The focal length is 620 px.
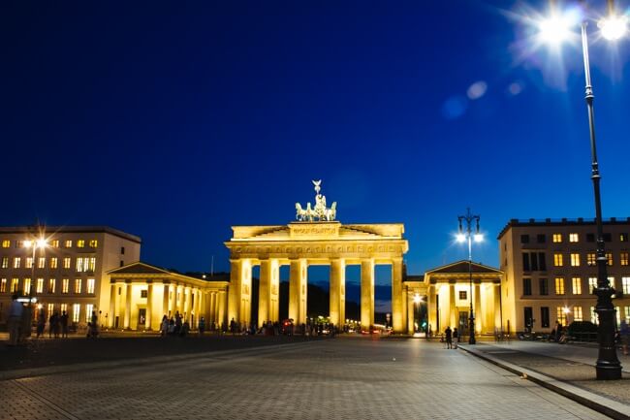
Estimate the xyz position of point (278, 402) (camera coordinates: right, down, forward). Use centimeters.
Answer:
(-79, 415, 1331)

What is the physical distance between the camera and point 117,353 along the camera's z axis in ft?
84.1

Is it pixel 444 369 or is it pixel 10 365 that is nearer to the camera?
pixel 10 365

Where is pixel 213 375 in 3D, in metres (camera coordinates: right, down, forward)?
(-3.12, 5.11, 18.98)

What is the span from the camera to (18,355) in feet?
71.5

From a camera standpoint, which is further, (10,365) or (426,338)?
(426,338)

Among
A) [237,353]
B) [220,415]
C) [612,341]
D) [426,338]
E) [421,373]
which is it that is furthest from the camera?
[426,338]

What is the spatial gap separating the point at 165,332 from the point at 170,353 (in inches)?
1045

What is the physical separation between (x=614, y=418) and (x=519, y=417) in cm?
176

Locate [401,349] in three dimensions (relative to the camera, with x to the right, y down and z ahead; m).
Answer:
(5.79, 9.31, 41.06)

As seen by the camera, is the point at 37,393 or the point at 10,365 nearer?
the point at 37,393

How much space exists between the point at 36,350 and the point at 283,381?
13012 millimetres

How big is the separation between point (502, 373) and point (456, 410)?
35.6 feet

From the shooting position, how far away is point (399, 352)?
3691cm

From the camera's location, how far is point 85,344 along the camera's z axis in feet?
106

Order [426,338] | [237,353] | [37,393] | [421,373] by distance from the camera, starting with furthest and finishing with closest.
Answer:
1. [426,338]
2. [237,353]
3. [421,373]
4. [37,393]

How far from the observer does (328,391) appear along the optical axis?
15609 mm

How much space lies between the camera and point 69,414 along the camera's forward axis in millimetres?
10945

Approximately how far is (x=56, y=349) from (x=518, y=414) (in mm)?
21555

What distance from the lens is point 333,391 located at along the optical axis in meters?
15.6

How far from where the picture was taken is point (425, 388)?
1653 centimetres

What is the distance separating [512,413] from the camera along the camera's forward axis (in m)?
12.1

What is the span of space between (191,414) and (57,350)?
17.5 metres
